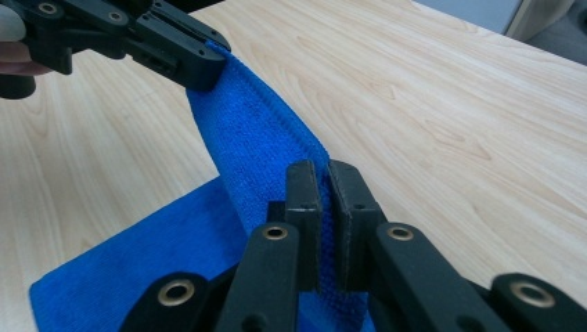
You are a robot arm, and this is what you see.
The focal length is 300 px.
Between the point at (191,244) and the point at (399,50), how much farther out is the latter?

0.140m.

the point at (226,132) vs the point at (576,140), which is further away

The point at (576,140).

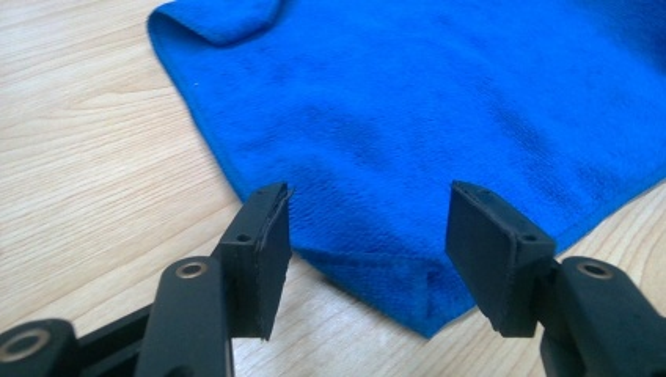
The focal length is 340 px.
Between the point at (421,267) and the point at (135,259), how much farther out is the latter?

0.022m.

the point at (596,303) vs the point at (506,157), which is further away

The point at (506,157).

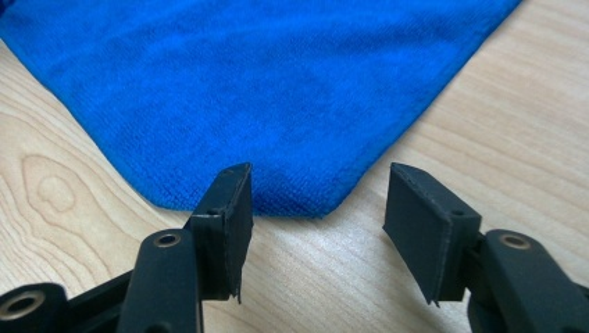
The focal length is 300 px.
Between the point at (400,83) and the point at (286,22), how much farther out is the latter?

0.027m.

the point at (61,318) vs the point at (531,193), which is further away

The point at (531,193).

